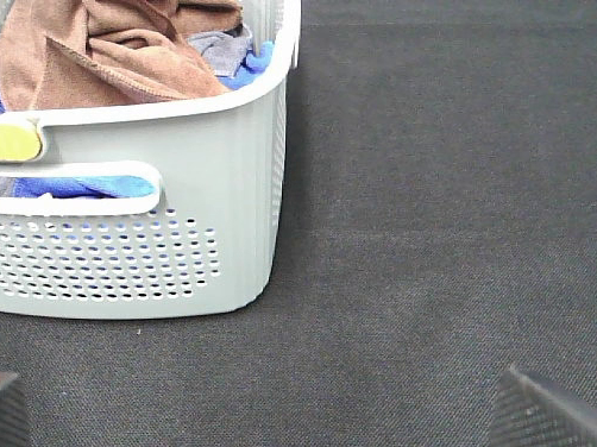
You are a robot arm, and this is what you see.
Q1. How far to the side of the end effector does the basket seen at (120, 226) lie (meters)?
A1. About 0.077 m left.

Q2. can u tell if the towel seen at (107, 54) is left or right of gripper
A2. My answer: left.

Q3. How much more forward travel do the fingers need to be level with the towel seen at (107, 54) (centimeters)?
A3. Roughly 41.1 cm ahead of the tips.

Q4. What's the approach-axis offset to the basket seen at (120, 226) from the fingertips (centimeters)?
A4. Roughly 22.0 cm ahead of the tips.

